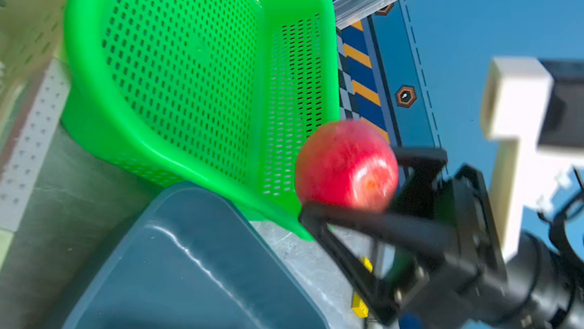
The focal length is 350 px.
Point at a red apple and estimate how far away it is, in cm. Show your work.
Position in the image: (346, 161)
Edges: (297, 157), (397, 169)
Size in the image = √((397 − 297)² + (169 − 157)²) = 101 px
Physical size ≈ 5.9 cm
Depth = focal length × physical size ÷ size in the image = 350 × 5.9 ÷ 101 = 20.4 cm
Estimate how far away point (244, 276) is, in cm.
33.3
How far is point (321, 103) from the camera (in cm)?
40.6
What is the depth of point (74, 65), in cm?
16.6
